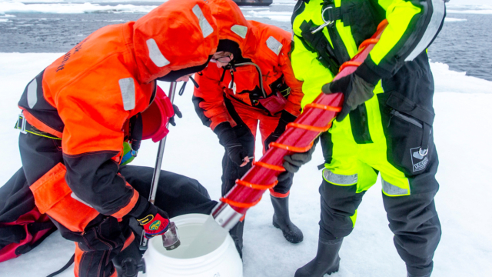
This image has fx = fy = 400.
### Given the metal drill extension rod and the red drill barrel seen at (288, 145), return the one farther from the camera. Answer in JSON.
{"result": "metal drill extension rod"}

